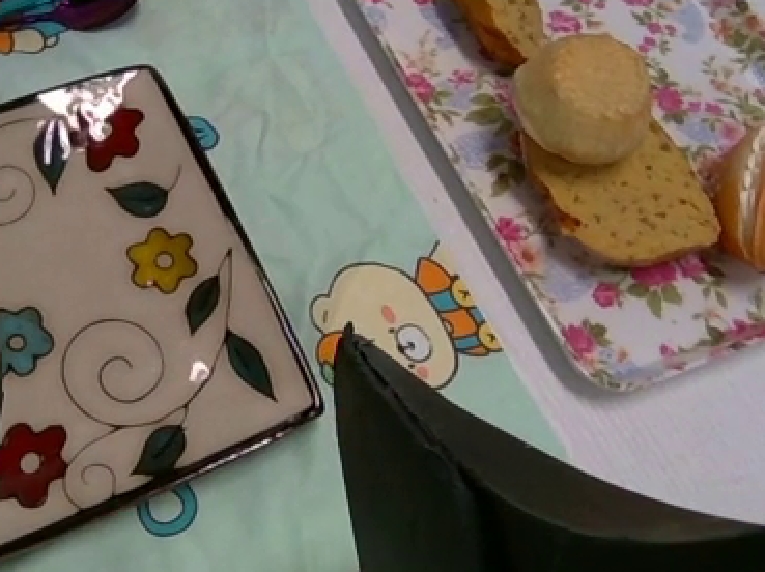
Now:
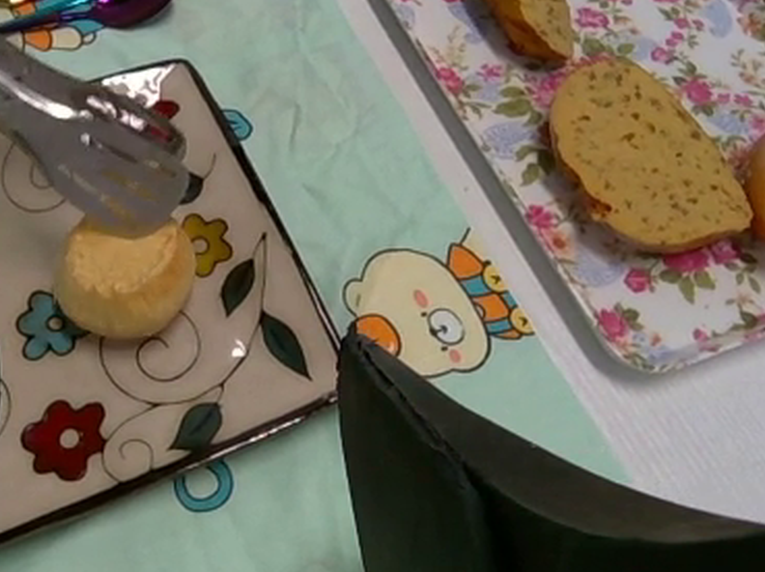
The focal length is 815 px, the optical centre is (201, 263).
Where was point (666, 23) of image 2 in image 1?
[639, 28]
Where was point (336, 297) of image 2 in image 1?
[303, 314]
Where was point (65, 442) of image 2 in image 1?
[26, 467]
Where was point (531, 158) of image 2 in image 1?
[502, 168]
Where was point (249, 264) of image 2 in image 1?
[215, 280]
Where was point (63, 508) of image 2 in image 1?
[24, 536]
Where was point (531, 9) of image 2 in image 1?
[503, 15]
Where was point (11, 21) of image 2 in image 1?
out of view
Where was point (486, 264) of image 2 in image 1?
[454, 278]
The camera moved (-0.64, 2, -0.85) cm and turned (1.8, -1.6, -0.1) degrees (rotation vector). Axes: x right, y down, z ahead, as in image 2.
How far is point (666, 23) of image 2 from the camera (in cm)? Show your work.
Same point in image 1: (639, 28)
Lens distortion: small
With the camera's turn undone = (639, 28) rotated by (-1.8, 1.6, 0.1) degrees = (665, 53)
Parallax in y = 53 - 23 = 30 px
Pixels from centre = 53 - 263 = -210 px
Depth = (focal length * move down - pixels from centre * move ahead) / parallax = (815 * 2 - (-210) * (-0.85)) / 30 = (1630 - 178.5) / 30 = 1451.5 / 30 = 48.4 cm
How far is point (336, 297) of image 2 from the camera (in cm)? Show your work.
Same point in image 1: (303, 314)
Lens distortion: small
With the camera's turn undone = (303, 314) rotated by (-1.8, 1.6, 0.1) degrees = (326, 340)
Parallax in y = 340 - 297 = 43 px
Pixels from centre = 340 - 263 = 77 px
Depth = (focal length * move down - pixels from centre * move ahead) / parallax = (815 * 2 - 77 * (-0.85)) / 43 = (1630 - (-65.45)) / 43 = 1695.45 / 43 = 39.4 cm
